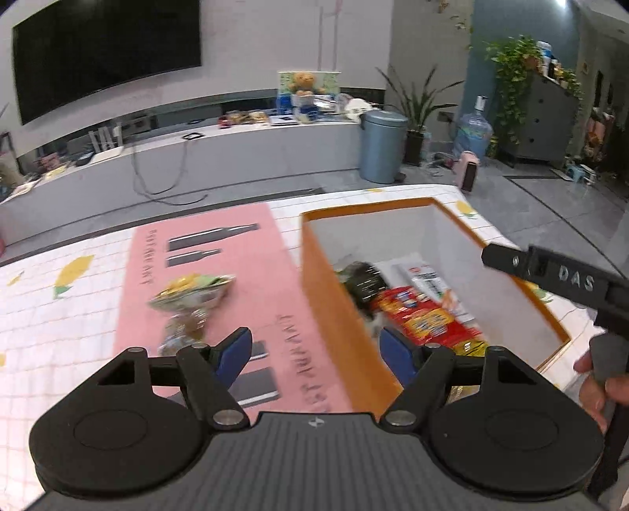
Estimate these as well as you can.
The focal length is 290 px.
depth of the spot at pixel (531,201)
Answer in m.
roughly 1.62 metres
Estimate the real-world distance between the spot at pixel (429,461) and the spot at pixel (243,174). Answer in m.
roughly 1.63 metres
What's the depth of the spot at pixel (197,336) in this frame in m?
roughly 0.34 metres
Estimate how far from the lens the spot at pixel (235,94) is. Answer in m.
roughly 1.47 metres
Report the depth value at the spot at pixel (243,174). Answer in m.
roughly 1.53 metres
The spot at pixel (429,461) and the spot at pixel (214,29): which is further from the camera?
the spot at pixel (214,29)
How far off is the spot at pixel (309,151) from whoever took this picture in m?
roughly 1.57 metres
